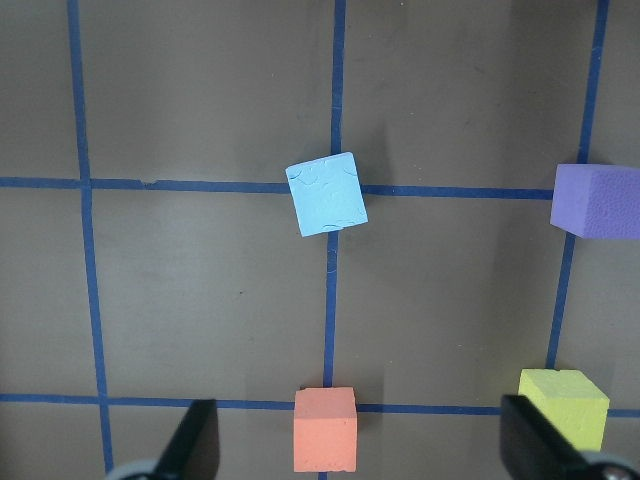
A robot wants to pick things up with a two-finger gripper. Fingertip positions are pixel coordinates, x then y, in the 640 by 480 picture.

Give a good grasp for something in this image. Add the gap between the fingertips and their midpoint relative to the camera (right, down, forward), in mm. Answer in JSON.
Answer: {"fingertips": [[284, 201], [369, 181]], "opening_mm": 80, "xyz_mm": [5, -44, 425]}

